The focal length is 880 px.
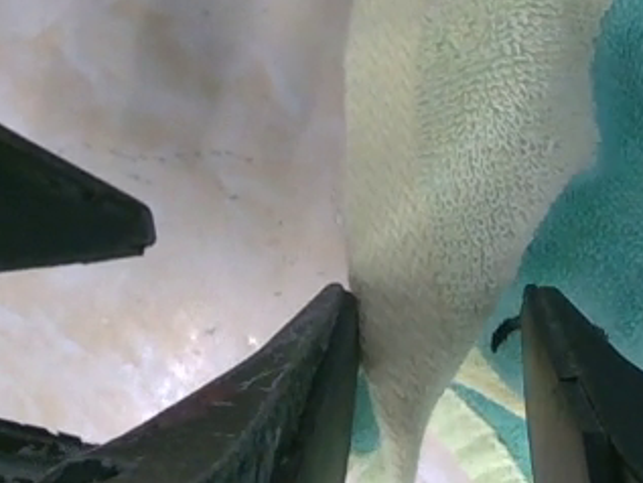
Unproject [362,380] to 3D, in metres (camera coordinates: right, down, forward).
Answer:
(0.008, 0.024, 0.153)

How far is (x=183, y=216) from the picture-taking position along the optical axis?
0.254 meters

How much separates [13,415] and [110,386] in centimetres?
4.9

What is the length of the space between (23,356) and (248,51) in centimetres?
13.8

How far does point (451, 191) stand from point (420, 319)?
0.072 feet

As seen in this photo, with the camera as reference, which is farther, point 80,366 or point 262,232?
point 80,366

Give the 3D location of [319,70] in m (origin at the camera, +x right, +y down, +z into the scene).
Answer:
(0.000, -0.043, 0.219)

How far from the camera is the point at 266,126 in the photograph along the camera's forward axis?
23.1cm

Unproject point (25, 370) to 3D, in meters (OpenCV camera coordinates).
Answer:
(-0.094, 0.041, 0.308)

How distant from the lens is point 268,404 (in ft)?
0.311

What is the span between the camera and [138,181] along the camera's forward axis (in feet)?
0.850

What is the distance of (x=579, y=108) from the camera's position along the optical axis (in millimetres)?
148

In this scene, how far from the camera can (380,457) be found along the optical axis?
16.3 centimetres

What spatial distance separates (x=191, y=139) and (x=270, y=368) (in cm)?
14.8

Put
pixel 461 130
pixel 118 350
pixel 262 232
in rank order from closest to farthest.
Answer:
pixel 461 130
pixel 262 232
pixel 118 350

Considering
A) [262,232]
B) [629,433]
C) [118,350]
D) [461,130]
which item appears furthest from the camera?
[118,350]

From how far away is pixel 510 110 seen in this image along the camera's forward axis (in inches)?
5.61

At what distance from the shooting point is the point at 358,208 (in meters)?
0.152

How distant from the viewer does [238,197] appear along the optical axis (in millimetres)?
243

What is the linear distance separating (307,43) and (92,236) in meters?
0.069

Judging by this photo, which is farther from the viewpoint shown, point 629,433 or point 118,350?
point 118,350

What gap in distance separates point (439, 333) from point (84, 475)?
80mm

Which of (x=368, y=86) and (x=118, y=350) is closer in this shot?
(x=368, y=86)
